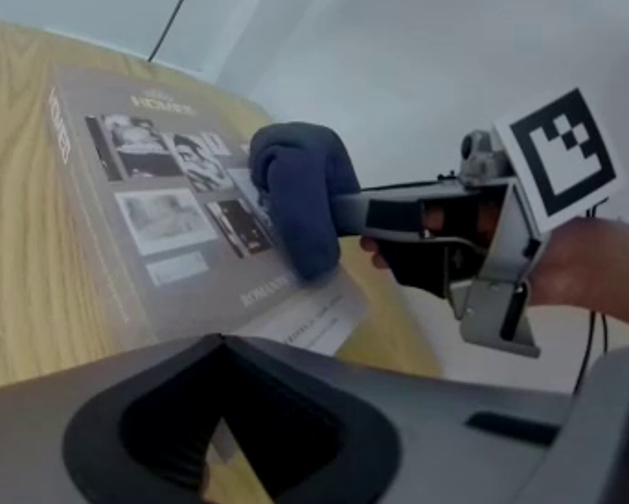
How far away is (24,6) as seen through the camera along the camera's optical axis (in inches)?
6.41

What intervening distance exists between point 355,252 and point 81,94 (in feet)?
1.17

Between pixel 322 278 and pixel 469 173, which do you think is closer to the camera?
pixel 469 173

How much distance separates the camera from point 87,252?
113mm

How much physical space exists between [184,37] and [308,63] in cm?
25.1

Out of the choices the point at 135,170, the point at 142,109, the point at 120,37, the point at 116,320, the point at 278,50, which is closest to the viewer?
the point at 116,320

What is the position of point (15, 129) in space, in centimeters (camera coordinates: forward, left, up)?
(10.3, 19.8, 7.8)

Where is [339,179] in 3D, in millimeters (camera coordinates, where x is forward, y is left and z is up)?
(211, -20, 54)

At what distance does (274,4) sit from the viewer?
0.39 metres

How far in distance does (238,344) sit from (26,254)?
0.12 m

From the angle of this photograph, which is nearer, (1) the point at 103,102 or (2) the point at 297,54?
(1) the point at 103,102

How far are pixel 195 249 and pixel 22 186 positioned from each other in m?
0.11

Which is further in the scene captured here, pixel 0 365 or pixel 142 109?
pixel 142 109

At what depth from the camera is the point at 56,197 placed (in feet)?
0.37

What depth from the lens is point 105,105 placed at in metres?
0.13

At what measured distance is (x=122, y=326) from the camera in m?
0.11

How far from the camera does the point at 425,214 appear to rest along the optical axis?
178 millimetres

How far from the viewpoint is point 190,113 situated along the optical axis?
20.8 centimetres

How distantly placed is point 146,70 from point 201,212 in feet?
0.97

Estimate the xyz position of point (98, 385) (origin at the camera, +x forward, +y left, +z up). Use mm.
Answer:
(59, 55, -40)

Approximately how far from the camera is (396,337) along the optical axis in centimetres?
34.3

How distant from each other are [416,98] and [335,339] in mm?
356

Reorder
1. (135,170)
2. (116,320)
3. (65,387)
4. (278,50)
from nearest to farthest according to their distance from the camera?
(65,387) → (116,320) → (135,170) → (278,50)
